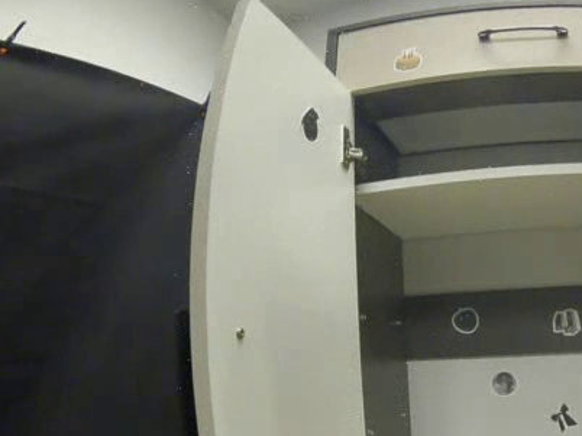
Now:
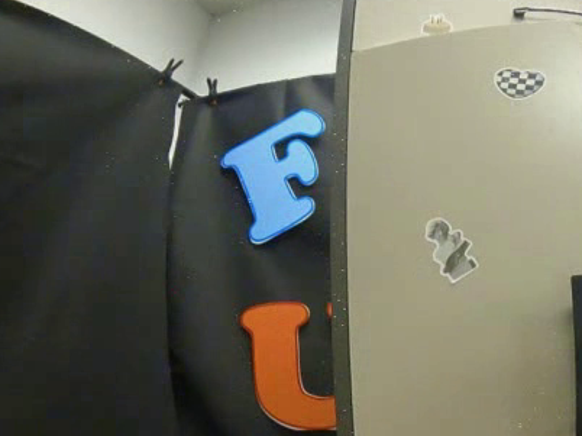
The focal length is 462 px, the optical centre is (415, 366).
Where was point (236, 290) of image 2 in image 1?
hidden
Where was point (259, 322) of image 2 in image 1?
hidden
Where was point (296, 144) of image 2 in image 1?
hidden
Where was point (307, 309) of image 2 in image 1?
hidden
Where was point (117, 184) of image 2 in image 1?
[167, 213]
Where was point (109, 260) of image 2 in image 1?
[165, 278]
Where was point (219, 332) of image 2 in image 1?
hidden
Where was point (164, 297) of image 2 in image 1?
hidden
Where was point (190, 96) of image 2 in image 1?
hidden
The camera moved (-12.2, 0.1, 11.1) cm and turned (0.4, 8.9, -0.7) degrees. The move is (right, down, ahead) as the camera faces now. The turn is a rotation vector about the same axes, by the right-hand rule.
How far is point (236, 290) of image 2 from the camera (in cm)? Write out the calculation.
Match in image 1: hidden, so can't triangulate
Depth ~ 92.1 cm
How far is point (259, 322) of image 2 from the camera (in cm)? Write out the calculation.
Match in image 1: hidden, so can't triangulate
Depth ~ 92.2 cm
